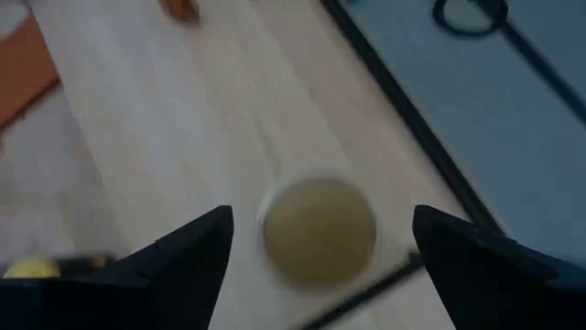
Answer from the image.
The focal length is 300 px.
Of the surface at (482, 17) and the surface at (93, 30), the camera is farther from the surface at (482, 17).
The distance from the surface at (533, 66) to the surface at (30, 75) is 58 in.
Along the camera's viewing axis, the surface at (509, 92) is 43 in out.
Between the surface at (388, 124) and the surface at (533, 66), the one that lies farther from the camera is the surface at (533, 66).
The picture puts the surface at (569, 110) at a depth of 42 in.
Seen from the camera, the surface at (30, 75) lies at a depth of 17 in.
